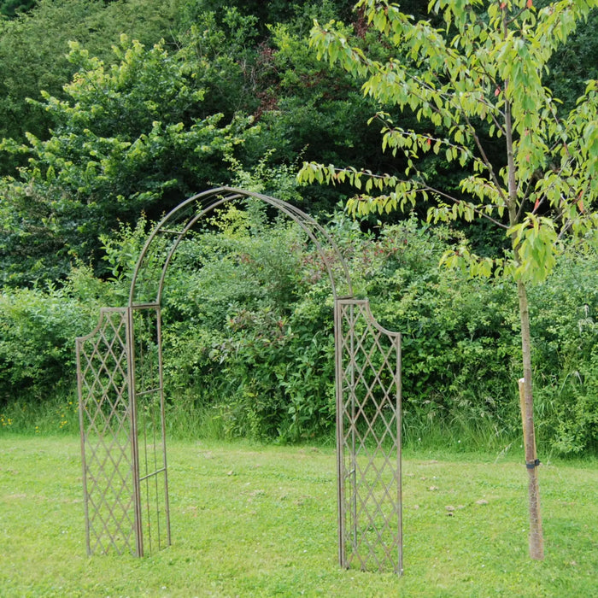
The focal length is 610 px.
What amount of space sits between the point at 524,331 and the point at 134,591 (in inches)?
111

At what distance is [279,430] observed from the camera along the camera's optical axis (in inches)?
272

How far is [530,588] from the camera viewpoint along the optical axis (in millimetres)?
3465

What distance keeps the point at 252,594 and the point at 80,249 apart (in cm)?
844

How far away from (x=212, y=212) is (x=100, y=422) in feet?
15.7

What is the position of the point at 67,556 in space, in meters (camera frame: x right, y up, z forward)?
(-1.58, -1.75, 4.12)

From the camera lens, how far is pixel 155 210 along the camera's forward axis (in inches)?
458

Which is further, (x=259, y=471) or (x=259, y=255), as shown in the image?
(x=259, y=255)

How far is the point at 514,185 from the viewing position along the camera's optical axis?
371 cm

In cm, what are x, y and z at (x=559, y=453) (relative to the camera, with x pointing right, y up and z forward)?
(254, -150, 588)

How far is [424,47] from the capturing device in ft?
11.9

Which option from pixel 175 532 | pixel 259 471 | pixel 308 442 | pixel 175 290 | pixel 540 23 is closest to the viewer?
pixel 540 23

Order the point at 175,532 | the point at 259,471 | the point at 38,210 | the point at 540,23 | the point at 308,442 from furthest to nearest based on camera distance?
1. the point at 38,210
2. the point at 308,442
3. the point at 259,471
4. the point at 175,532
5. the point at 540,23

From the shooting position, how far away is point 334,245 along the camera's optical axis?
3799 mm

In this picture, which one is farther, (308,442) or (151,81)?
(151,81)

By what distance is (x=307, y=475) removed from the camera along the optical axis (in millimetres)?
5609

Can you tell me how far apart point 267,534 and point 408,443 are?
2.52m

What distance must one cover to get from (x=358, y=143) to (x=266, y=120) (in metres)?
1.93

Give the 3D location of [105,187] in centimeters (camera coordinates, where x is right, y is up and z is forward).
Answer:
(-348, 200, 1088)

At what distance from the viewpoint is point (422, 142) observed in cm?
399

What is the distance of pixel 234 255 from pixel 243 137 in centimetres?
418

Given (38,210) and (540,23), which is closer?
(540,23)

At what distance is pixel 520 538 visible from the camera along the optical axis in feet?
13.6
